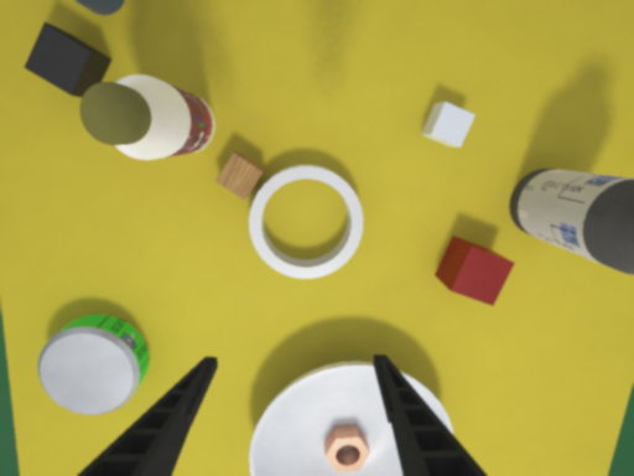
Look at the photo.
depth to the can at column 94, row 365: 355 mm.
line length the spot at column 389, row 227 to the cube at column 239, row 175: 141 mm.
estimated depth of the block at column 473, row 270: 348 mm.
